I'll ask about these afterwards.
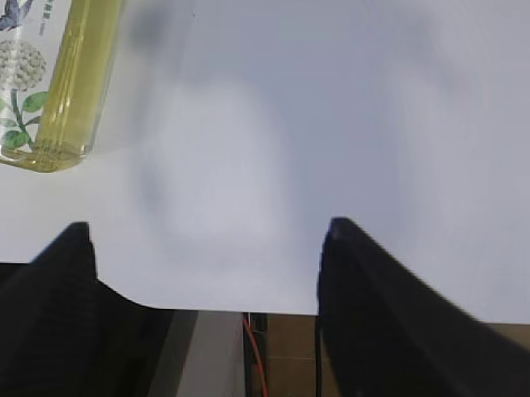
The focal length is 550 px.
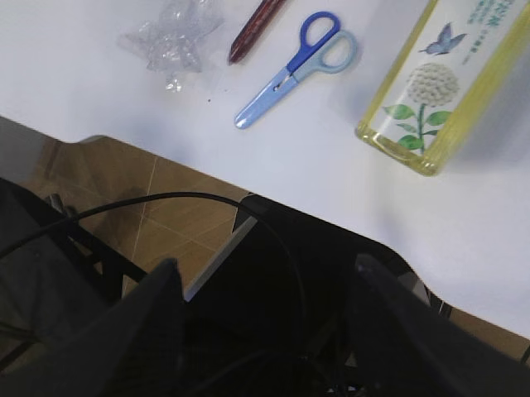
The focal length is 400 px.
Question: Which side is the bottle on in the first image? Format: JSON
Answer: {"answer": "left"}

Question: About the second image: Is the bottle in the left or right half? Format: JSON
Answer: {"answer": "right"}

